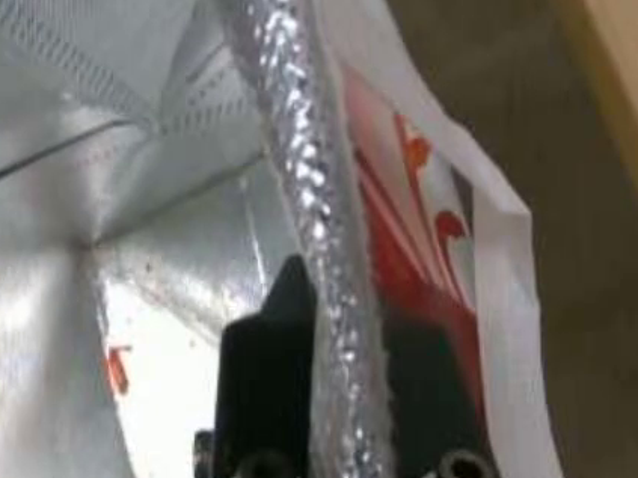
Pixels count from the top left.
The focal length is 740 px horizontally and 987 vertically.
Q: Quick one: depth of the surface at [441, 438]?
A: 4.2 in
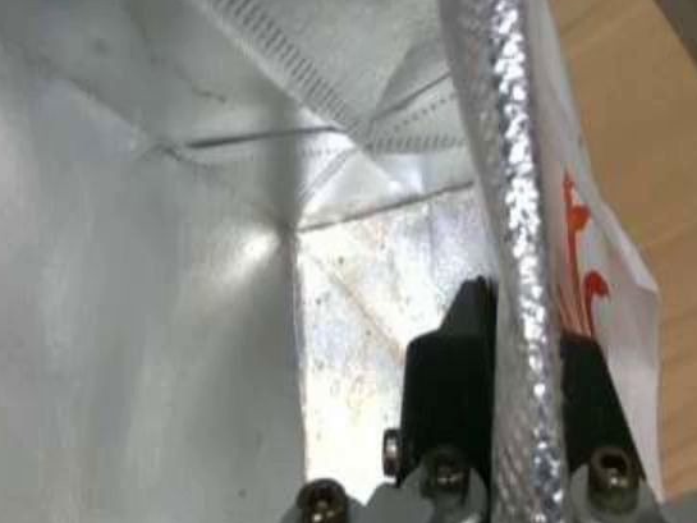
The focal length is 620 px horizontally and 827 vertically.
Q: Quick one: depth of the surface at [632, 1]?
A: 20.5 in
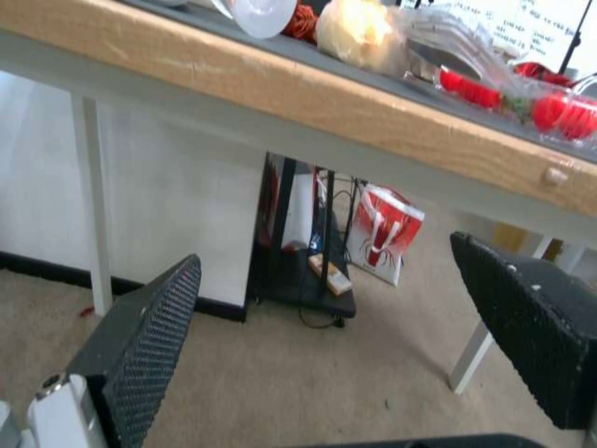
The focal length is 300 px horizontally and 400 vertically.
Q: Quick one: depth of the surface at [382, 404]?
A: 37.0 in
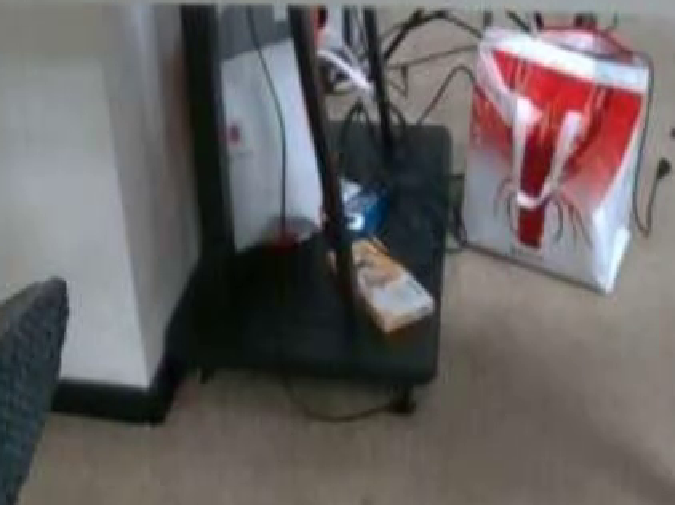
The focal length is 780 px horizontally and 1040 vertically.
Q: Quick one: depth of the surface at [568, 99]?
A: 50.1 in
